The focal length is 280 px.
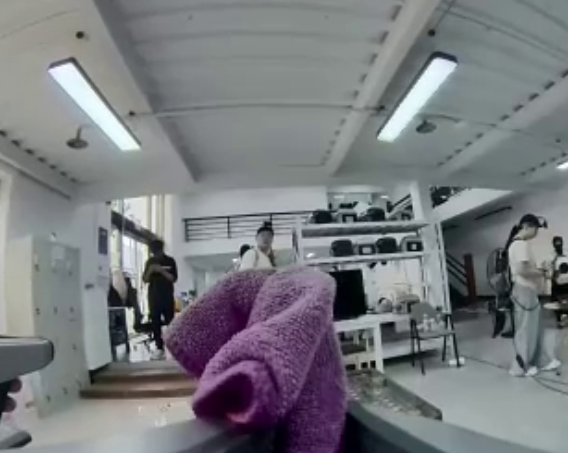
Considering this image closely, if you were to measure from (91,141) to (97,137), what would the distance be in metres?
0.12

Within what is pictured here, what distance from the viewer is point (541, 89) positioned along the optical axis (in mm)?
2171

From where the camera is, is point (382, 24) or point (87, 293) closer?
point (382, 24)

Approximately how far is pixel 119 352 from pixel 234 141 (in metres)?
4.05

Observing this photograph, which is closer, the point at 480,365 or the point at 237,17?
the point at 237,17

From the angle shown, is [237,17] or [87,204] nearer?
[237,17]

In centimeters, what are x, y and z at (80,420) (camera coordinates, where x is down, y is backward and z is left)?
(186.1, -214.2, 214.1)

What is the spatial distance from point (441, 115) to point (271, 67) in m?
1.99

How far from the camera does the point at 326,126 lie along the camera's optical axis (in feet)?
10.57

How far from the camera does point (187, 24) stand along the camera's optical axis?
70.29 inches

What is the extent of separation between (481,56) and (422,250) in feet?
8.28

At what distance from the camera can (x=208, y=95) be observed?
2579 mm

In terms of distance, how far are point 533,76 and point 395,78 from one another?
1.46 m

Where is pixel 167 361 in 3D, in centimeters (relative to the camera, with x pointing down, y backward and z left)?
(181.3, -350.0, 165.7)

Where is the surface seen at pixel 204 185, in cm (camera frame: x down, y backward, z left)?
(-59.7, -406.3, 115.1)

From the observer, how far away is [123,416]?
2286mm

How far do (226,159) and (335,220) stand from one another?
1721mm

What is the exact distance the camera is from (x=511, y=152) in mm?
3527

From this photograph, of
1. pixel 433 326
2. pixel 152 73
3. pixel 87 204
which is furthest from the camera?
pixel 87 204

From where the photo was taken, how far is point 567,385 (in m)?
1.46

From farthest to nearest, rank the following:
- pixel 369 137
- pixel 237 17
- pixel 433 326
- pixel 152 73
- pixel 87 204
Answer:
pixel 87 204, pixel 369 137, pixel 433 326, pixel 152 73, pixel 237 17

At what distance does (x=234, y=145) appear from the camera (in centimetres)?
353.5

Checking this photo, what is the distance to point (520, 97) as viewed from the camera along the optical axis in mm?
2371
